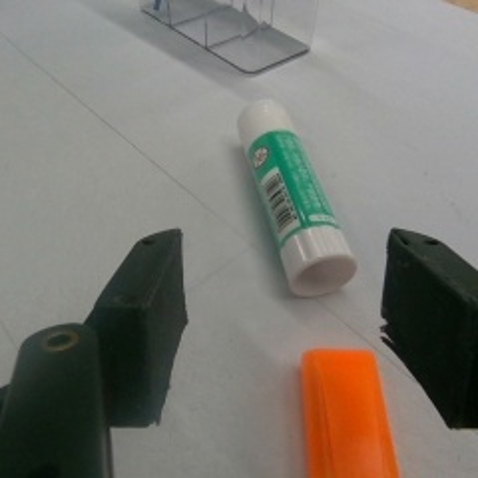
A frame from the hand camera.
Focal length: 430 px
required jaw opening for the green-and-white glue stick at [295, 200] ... 2.3 centimeters
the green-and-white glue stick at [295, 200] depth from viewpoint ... 16.4 centimeters
